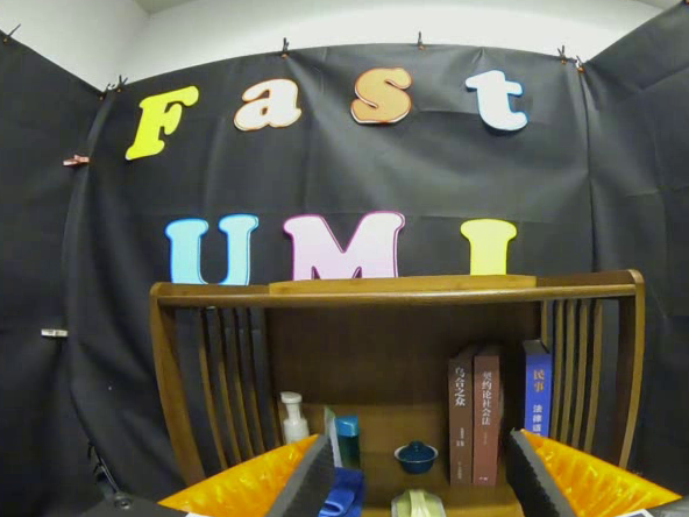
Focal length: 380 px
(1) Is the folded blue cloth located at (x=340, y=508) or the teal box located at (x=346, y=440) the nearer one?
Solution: the folded blue cloth
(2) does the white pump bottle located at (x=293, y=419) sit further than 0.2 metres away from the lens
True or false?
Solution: true
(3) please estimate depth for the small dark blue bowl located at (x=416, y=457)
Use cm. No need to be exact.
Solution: 55 centimetres
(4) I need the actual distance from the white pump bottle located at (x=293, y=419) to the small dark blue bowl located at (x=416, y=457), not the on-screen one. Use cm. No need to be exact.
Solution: 22 centimetres
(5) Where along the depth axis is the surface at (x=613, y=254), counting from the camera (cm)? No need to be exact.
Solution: 91 centimetres
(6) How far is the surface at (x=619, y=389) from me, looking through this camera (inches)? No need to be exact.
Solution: 12 inches
